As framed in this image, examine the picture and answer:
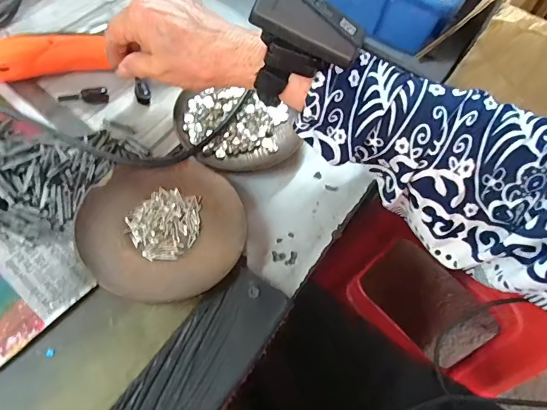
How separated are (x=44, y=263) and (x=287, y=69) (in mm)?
210

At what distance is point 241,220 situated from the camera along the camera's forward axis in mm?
305

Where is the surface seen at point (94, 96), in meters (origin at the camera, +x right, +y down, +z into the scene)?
(-0.162, -0.099, 0.360)

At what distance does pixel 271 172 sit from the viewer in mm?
345

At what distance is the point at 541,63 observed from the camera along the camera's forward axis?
341mm

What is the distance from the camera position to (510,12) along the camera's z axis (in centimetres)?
34.3

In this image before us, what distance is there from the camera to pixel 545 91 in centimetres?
35.0

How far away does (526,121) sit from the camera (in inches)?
9.71

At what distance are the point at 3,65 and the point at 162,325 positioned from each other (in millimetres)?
264

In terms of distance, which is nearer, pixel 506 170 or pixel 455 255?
pixel 506 170

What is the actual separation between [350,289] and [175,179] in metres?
0.546

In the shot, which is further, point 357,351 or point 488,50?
point 357,351

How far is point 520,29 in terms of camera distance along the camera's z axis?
1.109ft

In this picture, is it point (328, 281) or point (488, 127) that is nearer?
point (488, 127)

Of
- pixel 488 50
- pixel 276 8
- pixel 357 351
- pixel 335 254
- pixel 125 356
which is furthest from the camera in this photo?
pixel 335 254

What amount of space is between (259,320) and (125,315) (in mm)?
86

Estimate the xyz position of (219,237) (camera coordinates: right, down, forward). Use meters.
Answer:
(-0.039, 0.022, 0.299)

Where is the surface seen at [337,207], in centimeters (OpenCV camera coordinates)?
(5.0, 0.0, 34.0)

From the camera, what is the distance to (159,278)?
27.5cm

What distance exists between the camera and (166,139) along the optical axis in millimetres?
353

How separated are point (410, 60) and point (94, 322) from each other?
1.307ft

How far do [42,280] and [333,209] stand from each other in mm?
216

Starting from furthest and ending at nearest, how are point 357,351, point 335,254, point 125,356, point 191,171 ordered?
point 335,254, point 357,351, point 191,171, point 125,356
